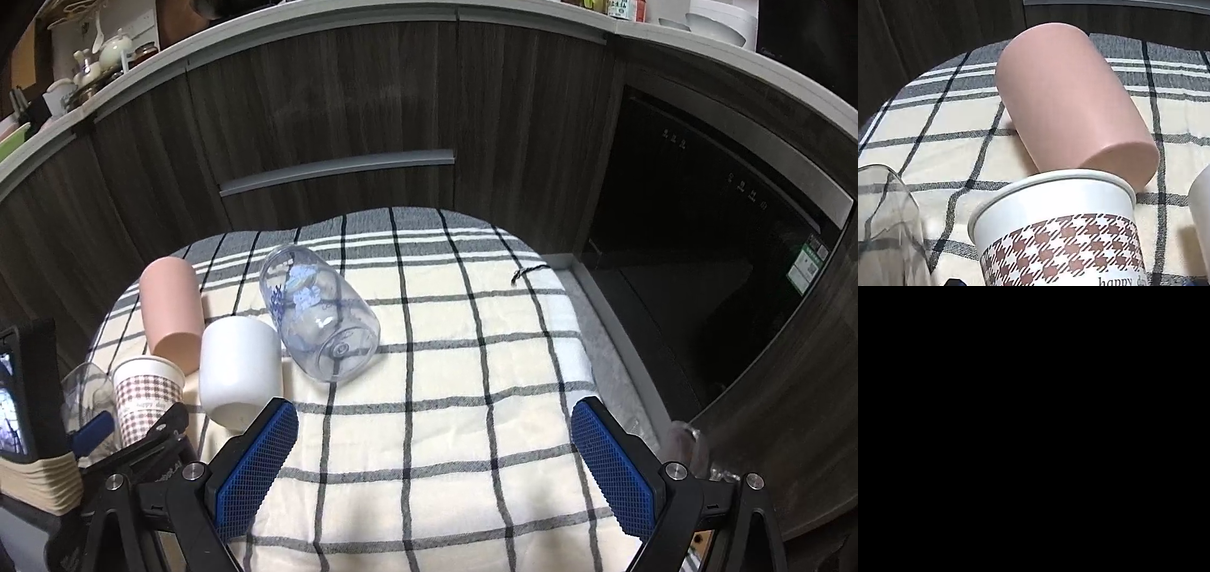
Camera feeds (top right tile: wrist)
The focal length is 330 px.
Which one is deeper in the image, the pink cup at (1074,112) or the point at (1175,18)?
the point at (1175,18)
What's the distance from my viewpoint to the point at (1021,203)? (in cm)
around 11.2 cm
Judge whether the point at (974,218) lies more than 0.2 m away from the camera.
no
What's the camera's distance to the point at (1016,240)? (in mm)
around 107 mm
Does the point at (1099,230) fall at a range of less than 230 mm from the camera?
yes
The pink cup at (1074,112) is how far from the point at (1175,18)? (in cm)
around 58.9 cm
